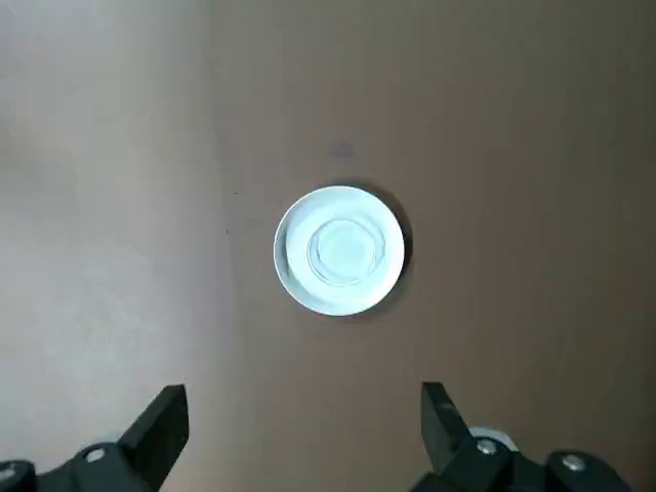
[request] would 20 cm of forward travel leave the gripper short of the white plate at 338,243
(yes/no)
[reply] yes
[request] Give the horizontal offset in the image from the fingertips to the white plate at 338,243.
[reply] right by 2.0 cm
